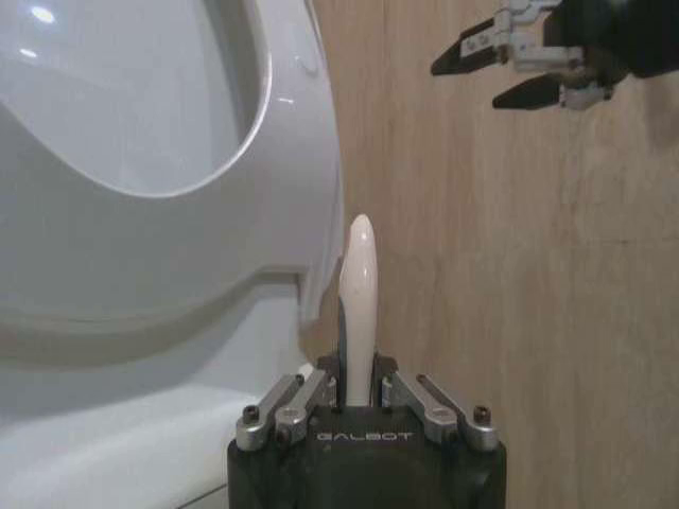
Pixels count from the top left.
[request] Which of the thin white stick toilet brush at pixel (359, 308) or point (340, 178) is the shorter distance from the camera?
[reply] Going with the thin white stick toilet brush at pixel (359, 308).
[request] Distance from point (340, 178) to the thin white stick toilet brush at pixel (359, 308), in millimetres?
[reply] ~207 millimetres
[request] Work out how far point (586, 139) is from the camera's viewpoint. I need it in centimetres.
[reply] That's 47.7 centimetres.
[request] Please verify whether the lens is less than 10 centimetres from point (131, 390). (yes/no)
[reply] No.
